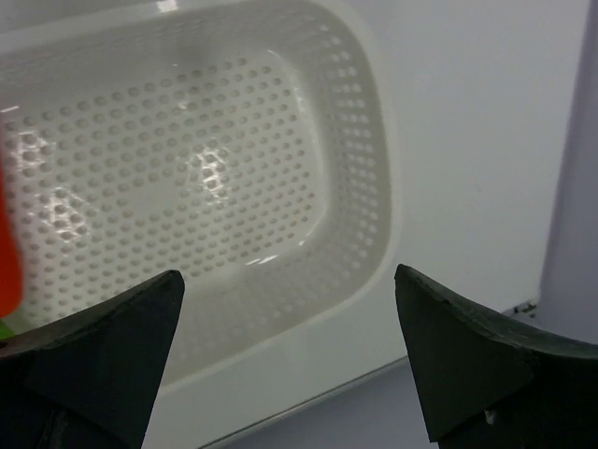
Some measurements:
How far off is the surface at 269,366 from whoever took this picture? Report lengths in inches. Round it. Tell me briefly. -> From the lens, the surface at 269,366 is about 16 inches away.
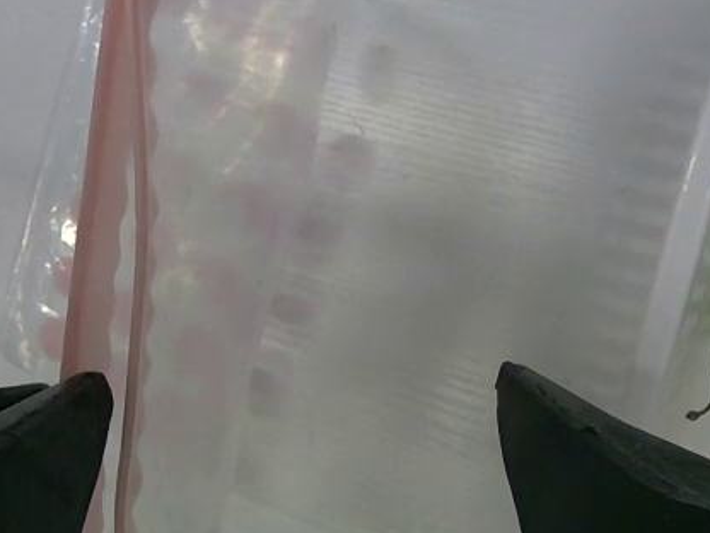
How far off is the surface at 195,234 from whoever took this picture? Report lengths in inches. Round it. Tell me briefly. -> From the lens, the surface at 195,234 is about 13 inches away.
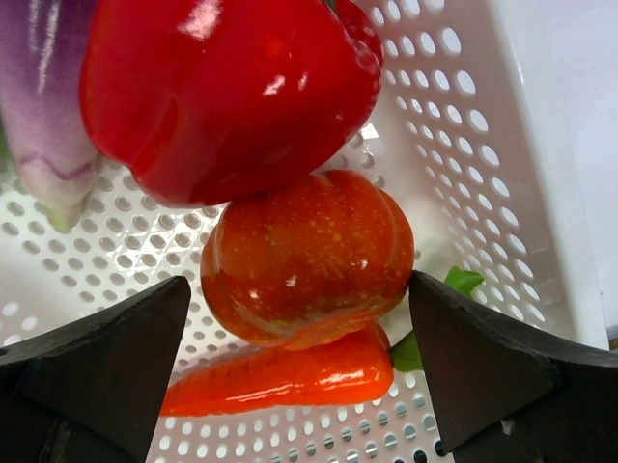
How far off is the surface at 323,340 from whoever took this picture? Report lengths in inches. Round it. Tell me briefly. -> From the lens, the surface at 323,340 is about 6 inches away.
